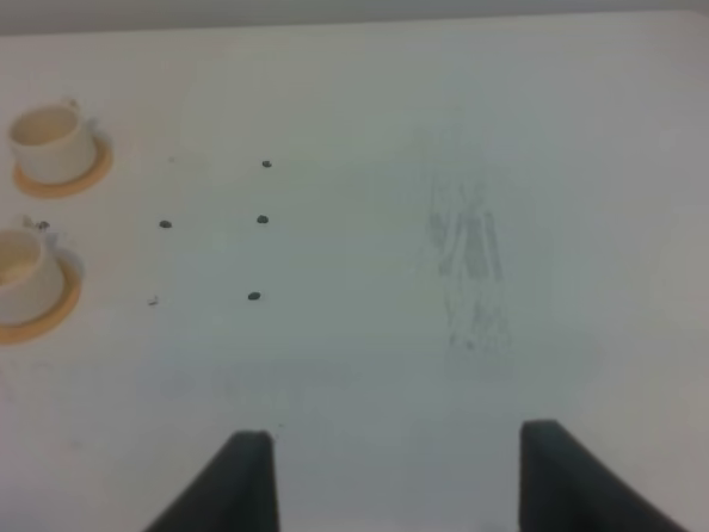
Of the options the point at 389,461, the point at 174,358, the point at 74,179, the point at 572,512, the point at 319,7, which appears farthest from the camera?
the point at 319,7

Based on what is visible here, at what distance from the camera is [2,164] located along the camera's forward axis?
21.69 inches

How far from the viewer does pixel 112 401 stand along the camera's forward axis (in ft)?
1.309

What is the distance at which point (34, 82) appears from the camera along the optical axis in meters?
0.627

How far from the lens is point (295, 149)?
0.548 meters

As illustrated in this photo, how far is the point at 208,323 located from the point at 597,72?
38.6cm

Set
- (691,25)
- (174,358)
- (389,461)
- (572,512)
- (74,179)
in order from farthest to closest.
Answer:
(691,25) > (74,179) > (174,358) > (389,461) > (572,512)

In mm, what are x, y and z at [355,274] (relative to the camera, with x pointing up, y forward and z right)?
(-6, 456, 0)

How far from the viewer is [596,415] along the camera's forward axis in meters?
0.378

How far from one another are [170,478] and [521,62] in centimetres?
44.4

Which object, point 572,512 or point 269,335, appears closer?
point 572,512

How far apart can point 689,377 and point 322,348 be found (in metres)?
0.202

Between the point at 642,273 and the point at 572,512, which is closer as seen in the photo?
the point at 572,512

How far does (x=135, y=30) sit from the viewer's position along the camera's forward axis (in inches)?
28.56

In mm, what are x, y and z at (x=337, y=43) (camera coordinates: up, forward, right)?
(200, 653, -15)

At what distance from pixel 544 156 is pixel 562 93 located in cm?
8.4

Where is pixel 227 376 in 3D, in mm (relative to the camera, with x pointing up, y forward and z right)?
(-62, 407, -72)

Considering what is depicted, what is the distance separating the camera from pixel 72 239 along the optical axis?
0.490m

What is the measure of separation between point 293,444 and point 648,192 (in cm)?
30.0

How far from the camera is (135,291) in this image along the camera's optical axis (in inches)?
17.92

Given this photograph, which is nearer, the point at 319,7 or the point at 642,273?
the point at 642,273

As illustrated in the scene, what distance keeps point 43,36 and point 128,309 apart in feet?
1.221

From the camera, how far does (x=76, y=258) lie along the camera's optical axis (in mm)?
478
